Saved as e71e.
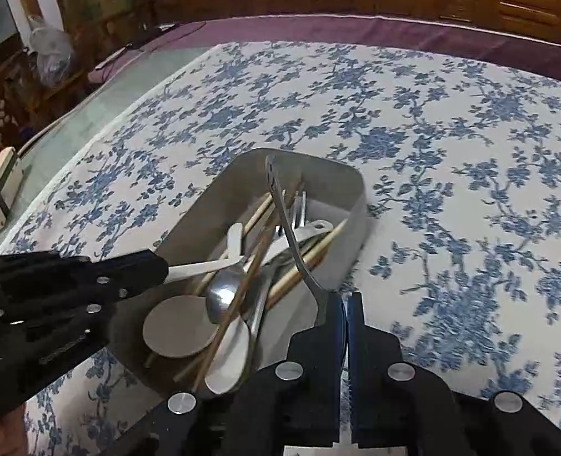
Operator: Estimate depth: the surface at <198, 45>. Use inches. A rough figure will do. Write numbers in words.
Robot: Forty-five inches
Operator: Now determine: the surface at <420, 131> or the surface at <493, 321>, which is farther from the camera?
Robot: The surface at <420, 131>
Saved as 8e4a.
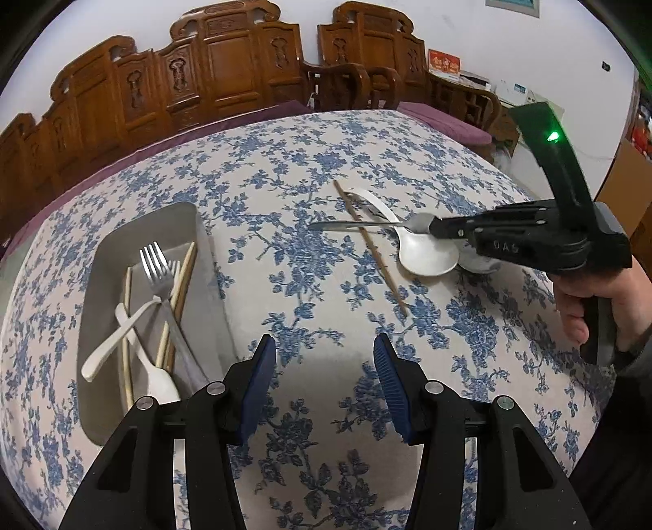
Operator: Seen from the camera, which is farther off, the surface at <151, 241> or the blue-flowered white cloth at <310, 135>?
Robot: The blue-flowered white cloth at <310, 135>
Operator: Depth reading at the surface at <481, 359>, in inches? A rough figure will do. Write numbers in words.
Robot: Seven inches
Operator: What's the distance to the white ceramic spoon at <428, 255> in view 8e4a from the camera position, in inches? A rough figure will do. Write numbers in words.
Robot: Nine inches
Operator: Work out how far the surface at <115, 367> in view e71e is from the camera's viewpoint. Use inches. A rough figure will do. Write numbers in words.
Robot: Ten inches
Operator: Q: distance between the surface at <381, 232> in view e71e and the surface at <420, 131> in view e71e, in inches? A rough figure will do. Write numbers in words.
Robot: Six inches
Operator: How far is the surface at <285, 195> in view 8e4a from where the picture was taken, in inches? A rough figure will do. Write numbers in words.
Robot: Twelve inches
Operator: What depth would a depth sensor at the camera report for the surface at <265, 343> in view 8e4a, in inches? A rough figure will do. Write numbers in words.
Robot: Four inches
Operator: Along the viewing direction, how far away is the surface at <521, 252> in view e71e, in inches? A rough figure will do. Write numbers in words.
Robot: Nine inches
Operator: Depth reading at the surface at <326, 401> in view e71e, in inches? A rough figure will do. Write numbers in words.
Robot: Three inches
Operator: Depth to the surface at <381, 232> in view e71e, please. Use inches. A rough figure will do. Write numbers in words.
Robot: Eleven inches
